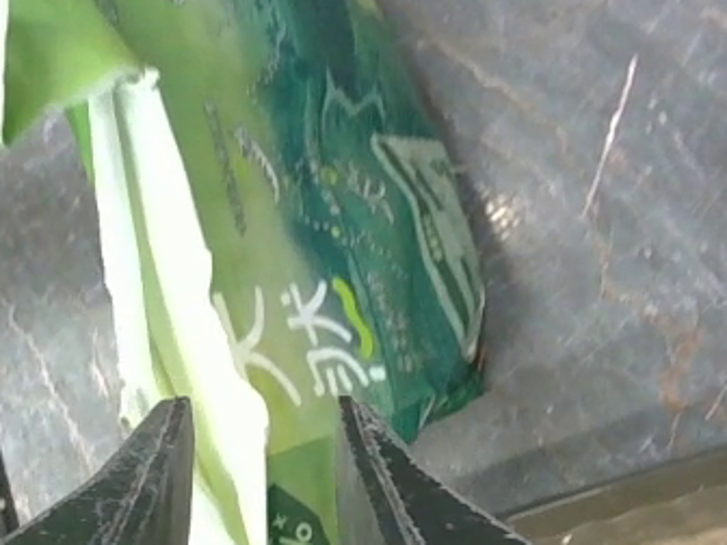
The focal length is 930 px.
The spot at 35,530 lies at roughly 9.0 centimetres from the camera.
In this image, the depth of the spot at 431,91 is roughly 40.6 centimetres.
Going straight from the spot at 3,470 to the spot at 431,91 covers 27.2 centimetres.
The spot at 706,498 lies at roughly 28.6 centimetres from the camera.
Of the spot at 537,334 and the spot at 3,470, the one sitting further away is the spot at 3,470.
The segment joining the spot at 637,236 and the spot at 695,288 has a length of 2.9 centimetres.
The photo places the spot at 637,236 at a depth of 37.8 centimetres.
